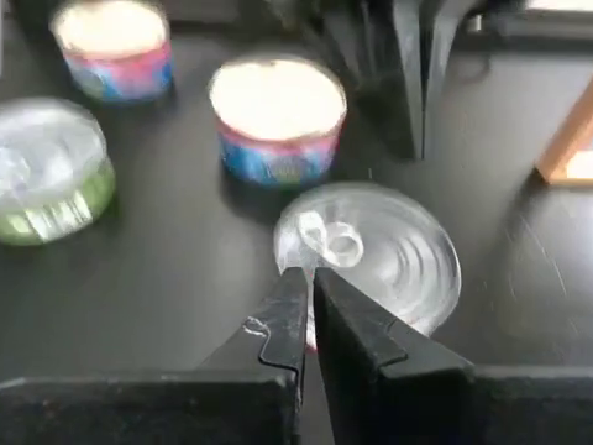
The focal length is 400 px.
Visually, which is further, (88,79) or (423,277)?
(88,79)

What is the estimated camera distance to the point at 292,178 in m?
0.266

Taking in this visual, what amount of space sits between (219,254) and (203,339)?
5.2 centimetres

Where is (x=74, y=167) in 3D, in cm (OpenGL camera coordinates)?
(-12.5, 3.1, -22.0)

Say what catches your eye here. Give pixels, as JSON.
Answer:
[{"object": "ring-pull lid", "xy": [372, 258]}]

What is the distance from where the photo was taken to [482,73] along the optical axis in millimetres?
392

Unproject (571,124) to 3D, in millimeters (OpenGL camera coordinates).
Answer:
(175, 62, -261)

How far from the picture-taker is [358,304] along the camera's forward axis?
0.081 metres

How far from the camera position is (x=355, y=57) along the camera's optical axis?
0.163 metres

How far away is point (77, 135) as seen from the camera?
23.5 cm

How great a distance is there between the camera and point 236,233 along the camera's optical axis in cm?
24.0

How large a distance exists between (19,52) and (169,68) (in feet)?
0.542

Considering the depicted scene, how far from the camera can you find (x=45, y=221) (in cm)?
21.2

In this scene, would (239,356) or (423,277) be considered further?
(423,277)

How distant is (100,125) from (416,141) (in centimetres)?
24.5

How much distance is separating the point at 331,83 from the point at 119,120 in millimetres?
168

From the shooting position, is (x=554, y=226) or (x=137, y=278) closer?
(x=137, y=278)

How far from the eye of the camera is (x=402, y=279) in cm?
22.8
